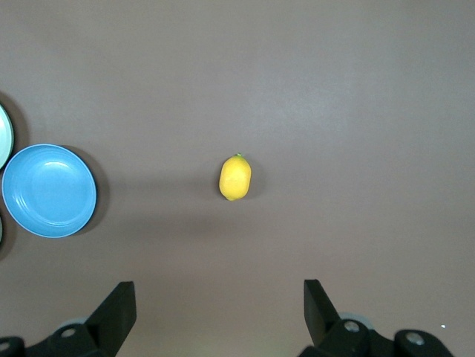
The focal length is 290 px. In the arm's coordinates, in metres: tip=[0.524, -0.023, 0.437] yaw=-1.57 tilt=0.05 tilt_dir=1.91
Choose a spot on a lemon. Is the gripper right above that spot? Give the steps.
Lemon: at (234, 178)
Going straight down, the gripper lands at: (241, 184)
Offset right in the picture ≈ -0.013 m
Offset up in the picture ≈ 0.010 m
Picture right, in the arm's axes = (cos(yaw), sin(yaw)) = (cos(-1.57), sin(-1.57)) = (0.001, -1.000)
Picture up, in the arm's axes = (-sin(yaw), cos(yaw)) = (1.000, 0.001)
Move = offset right × picture right + offset up × picture up = -0.013 × (0.001, -1.000) + 0.010 × (1.000, 0.001) = (0.010, 0.013) m
Goal = tip + move = (0.524, -0.023) + (0.010, 0.013) = (0.534, -0.010) m
Distance to move = √(0.010² + 0.013²) = 0.016 m
Lined up (within 0.02 m)? 0.016 < 0.02, so yes
